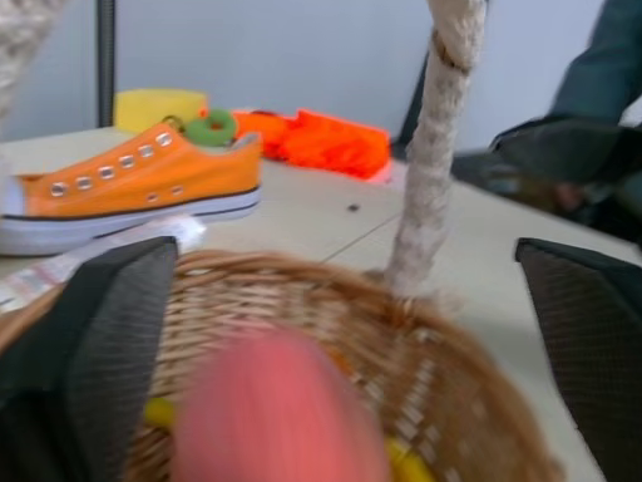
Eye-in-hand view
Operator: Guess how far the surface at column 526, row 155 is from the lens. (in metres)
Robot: Roughly 0.195m.
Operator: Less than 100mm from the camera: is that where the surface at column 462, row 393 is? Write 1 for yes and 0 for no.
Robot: 0
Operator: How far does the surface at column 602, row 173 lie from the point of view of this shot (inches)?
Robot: Roughly 8.1in.
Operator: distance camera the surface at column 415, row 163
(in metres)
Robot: Roughly 0.189m.
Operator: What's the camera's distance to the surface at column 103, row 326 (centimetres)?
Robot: Roughly 6.5cm.
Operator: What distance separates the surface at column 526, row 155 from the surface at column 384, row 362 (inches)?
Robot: Roughly 4.2in.
